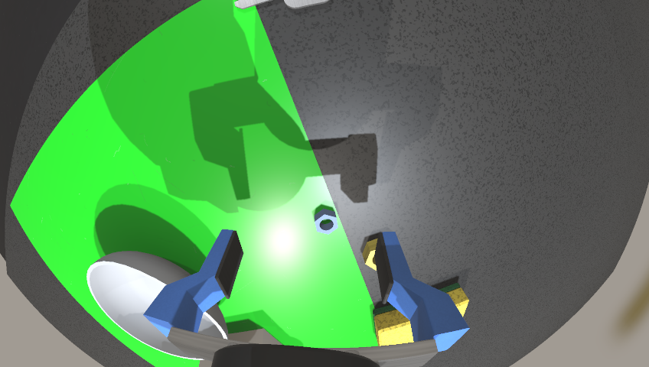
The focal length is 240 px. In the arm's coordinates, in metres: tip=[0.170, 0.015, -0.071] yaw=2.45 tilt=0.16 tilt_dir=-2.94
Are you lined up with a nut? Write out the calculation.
Nut: at (325, 226)
Going straight down, the gripper lands at: (305, 213)
Gap right in the image ≈ 0.011 m
Gap up in the image ≈ -0.007 m
Image right, in the arm's axes = (cos(yaw), sin(yaw)) = (cos(2.45), sin(2.45)) = (-0.770, 0.638)
Image up, in the arm's axes = (-sin(yaw), cos(yaw)) = (-0.638, -0.770)
Move = gap right × image right + gap up × image up = 0.011 × (-0.770, 0.638) + (-0.007) × (-0.638, -0.770) = (-0.004, 0.012) m
Target = tip + move = (0.170, 0.015) + (-0.004, 0.012) = (0.166, 0.027) m
Distance to move = √((-0.004)² + 0.012²) = 0.013 m
Lined up (within 0.02 m)? 0.013 < 0.02, so yes
